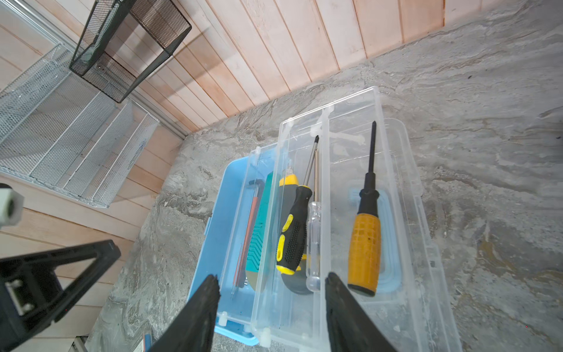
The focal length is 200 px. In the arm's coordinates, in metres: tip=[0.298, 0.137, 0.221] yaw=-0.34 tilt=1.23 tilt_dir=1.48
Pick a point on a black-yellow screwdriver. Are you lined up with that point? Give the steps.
Black-yellow screwdriver: pixel (294, 238)
Where the gripper would land if lowered straight down: (369, 317)
Error right in the image ~ -0.021 m
Error up in the image ~ 0.051 m
Image right, in the arm's axes = (cos(yaw), sin(yaw)) = (cos(-0.34), sin(-0.34)) = (0.943, -0.333)
Image up, in the arm's axes = (-sin(yaw), cos(yaw)) = (0.333, 0.943)
Move = error right * image right + error up * image up = -0.021 * (0.943, -0.333) + 0.051 * (0.333, 0.943) = (-0.003, 0.055) m
Target = tip + move = (0.298, 0.137) + (-0.003, 0.055) = (0.295, 0.192) m
Distance to move = sqrt((-0.003)**2 + 0.055**2) = 0.055 m
Lined up (within 0.02 m)? 0.055 >= 0.02, so no
